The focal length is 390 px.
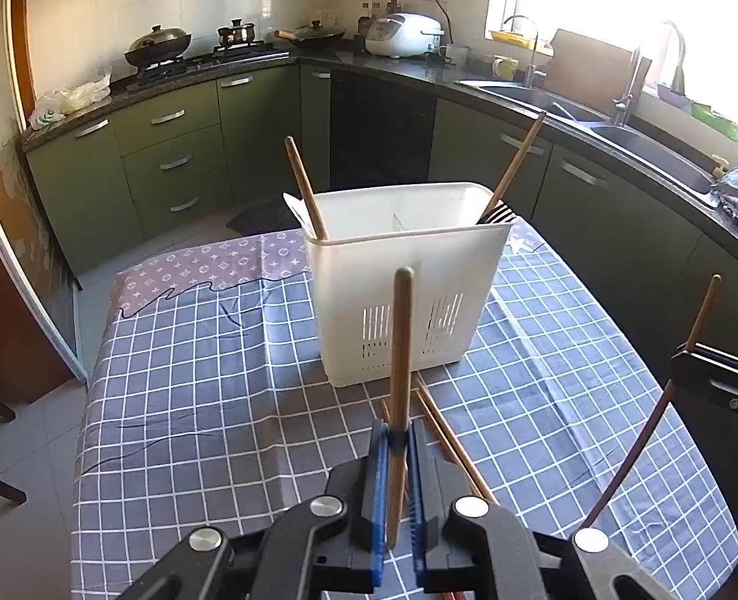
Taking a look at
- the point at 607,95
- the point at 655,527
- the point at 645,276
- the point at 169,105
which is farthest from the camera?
the point at 169,105

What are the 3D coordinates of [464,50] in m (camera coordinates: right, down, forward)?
(0.391, -1.103, 1.388)

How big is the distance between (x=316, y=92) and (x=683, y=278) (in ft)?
5.085

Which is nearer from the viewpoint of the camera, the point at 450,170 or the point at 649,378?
the point at 649,378

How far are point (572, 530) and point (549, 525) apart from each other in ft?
0.070

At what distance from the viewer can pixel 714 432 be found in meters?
0.614

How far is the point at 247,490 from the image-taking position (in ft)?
0.853

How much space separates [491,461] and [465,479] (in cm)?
22.5

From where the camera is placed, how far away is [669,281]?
2.152ft

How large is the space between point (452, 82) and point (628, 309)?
32.20 inches

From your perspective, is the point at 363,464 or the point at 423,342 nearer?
the point at 363,464

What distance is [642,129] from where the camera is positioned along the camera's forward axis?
0.947 meters

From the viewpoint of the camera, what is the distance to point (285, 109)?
165.6 cm

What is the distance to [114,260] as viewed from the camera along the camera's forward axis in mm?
1549

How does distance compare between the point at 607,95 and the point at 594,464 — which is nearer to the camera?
the point at 594,464

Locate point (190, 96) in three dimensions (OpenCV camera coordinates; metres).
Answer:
(-0.760, -0.872, 1.334)

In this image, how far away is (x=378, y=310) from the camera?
10.75 inches

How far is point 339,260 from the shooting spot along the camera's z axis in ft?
0.761

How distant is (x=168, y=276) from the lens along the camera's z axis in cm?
44.7

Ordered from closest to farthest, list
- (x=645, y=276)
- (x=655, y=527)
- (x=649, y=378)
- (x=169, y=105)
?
(x=655, y=527) < (x=649, y=378) < (x=645, y=276) < (x=169, y=105)

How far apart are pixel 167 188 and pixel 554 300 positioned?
5.482ft

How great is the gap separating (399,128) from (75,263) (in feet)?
4.999

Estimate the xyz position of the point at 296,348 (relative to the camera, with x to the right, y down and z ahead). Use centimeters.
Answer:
(-7.0, 4.6, 36.5)
